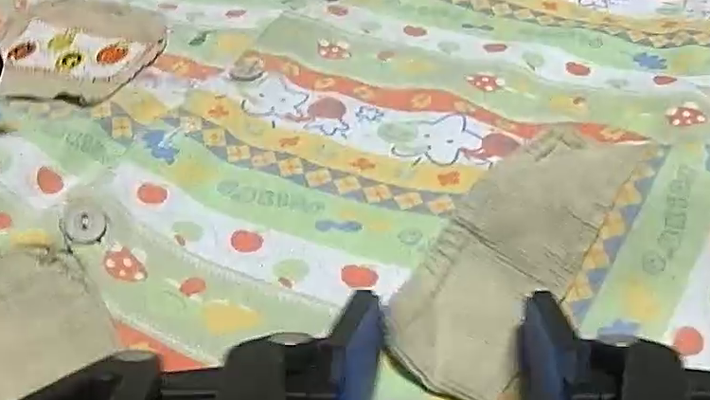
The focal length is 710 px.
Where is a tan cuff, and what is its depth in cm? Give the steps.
Position in the image: (528, 230)
Edges: (451, 214), (576, 286)
Span in the image = √((576 − 451)² + (286 − 214)²) = 144 px
Physical span ≈ 4.0 cm
Depth = focal length × physical span / span in the image = 710 × 4.0 / 144 = 19.7 cm
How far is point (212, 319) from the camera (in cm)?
17.0
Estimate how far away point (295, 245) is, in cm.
19.3
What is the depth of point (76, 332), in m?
0.15
